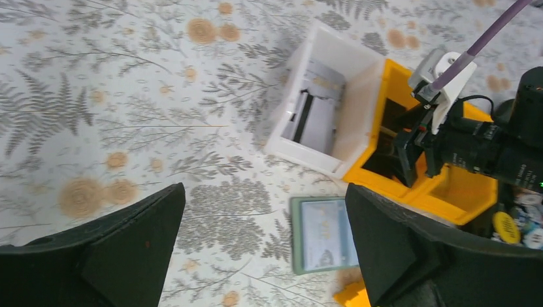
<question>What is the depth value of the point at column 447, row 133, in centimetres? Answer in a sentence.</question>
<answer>It's 32.5 centimeters away.</answer>
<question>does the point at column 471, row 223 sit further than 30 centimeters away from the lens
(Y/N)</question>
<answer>Y</answer>
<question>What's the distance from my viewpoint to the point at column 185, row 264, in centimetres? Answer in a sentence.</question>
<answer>Its depth is about 33.8 centimeters.</answer>
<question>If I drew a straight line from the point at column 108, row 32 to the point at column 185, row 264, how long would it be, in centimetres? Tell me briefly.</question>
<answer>roughly 30.6 centimeters</answer>
